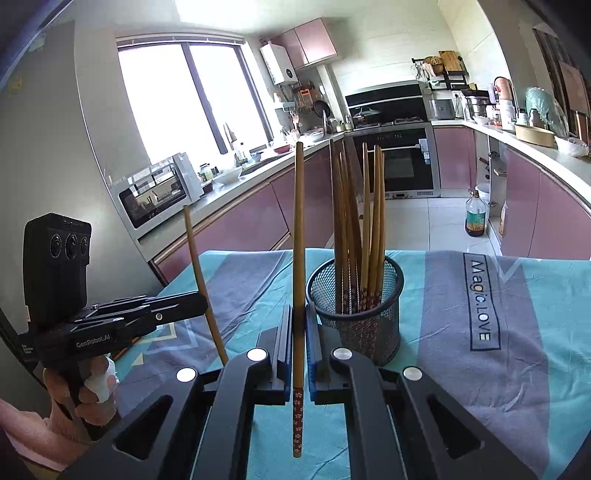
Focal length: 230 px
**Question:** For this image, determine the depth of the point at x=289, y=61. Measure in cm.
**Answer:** 186.8 centimetres

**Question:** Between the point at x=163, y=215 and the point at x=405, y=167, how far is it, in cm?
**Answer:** 209.1 centimetres

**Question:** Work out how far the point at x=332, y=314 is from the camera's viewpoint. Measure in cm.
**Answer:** 16.8 centimetres

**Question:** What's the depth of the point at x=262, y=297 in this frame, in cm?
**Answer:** 36.8 centimetres

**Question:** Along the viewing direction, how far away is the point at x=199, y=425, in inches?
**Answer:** 2.2 inches

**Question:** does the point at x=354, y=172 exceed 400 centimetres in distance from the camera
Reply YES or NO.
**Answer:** NO

